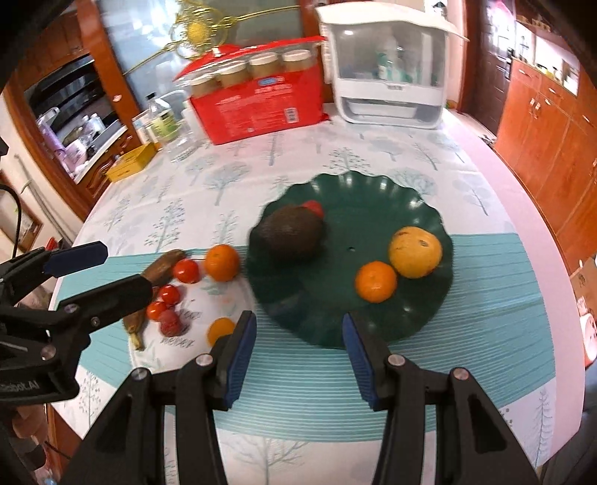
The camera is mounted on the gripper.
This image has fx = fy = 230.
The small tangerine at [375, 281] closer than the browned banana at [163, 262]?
Yes.

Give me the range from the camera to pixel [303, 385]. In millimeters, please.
195 millimetres.

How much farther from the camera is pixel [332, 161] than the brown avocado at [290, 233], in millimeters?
141 millimetres.

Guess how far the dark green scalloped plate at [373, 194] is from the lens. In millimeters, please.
293 millimetres.

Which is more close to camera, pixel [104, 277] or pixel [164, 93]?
Pixel [104, 277].

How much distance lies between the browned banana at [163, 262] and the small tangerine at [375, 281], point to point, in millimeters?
265 millimetres.

